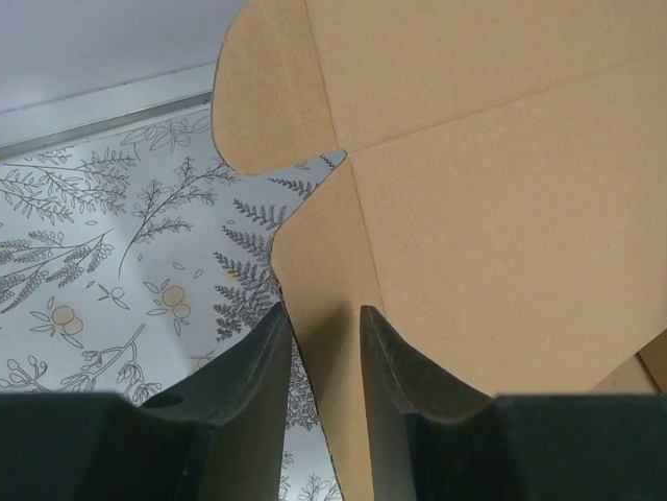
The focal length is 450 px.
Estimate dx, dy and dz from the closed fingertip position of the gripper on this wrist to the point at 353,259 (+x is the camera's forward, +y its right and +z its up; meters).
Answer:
(0.003, 0.009, 0.017)

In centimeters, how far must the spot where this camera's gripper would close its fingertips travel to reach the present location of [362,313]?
2.0

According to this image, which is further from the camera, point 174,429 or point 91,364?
point 91,364

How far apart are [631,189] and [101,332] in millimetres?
304

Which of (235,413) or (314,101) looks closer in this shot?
(235,413)

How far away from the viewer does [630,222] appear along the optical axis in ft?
0.835

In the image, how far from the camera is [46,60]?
0.259 meters

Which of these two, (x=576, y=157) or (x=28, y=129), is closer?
(x=576, y=157)

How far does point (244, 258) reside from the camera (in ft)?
0.932

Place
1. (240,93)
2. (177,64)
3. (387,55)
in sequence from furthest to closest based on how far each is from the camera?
(177,64), (387,55), (240,93)

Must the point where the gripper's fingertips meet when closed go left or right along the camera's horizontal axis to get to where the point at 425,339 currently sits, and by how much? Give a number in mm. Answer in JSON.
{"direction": "right", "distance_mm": 39}

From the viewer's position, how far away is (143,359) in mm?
250

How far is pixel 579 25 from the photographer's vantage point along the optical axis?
195 millimetres

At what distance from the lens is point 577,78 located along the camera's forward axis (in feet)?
0.661

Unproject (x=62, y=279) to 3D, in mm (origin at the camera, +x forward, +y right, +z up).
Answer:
(247, -151, -16)

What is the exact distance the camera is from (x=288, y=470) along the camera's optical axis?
0.260 meters

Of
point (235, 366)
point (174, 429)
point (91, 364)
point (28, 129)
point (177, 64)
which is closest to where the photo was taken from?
point (174, 429)

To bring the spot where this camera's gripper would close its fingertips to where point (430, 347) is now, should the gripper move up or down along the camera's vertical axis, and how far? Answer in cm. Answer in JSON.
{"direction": "down", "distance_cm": 1.9}

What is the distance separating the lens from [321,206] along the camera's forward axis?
141mm

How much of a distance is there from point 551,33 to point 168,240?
0.226 m

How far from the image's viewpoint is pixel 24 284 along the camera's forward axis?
240mm

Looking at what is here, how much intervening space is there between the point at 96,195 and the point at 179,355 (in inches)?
4.19

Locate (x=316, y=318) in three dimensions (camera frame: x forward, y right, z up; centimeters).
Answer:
(14.3, -0.6, -2.2)

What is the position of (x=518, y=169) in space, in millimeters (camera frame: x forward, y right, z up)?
(192, 79, 35)

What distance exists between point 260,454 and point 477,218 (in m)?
0.138

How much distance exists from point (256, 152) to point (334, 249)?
4.0 centimetres

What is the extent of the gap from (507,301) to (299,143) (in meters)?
0.130
